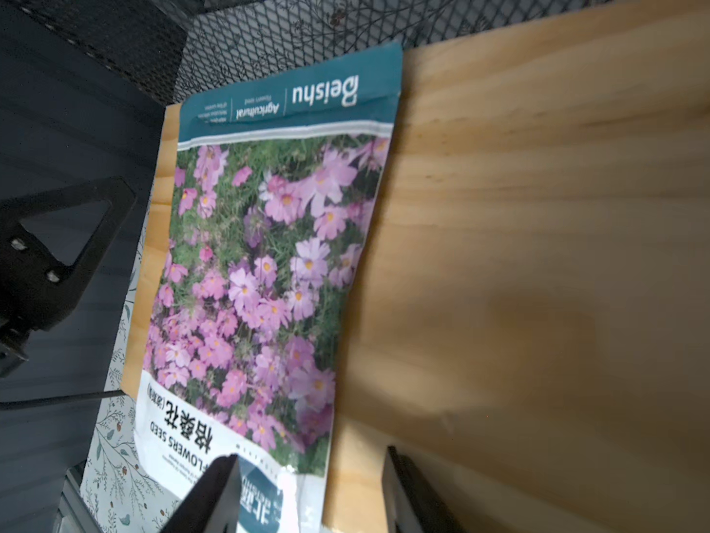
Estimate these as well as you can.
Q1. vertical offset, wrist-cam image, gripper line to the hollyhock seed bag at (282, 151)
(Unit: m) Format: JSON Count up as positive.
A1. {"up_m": 0.076}

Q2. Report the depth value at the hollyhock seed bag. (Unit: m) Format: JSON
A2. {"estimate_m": 0.117}

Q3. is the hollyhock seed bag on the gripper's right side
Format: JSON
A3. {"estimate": false}

